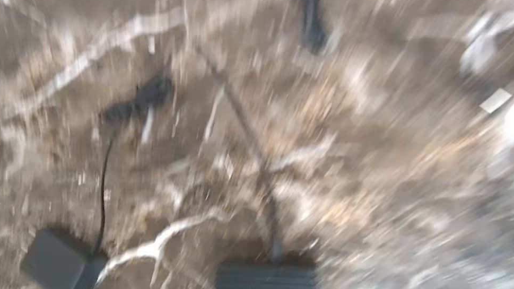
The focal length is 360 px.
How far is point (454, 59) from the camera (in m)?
0.246
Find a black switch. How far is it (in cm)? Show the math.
Pixel: (62, 263)
Edge pixels: (31, 245), (94, 285)
Size in pixels = sqrt((94 - 31)**2 + (285 - 245)**2) = 75 px
Actual size ~ 5.4 cm
Distance = focal length * actual size / size in pixels = 360 * 5.4 / 75 = 25.9 cm
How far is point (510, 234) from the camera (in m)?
0.223
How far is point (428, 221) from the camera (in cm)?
23.3
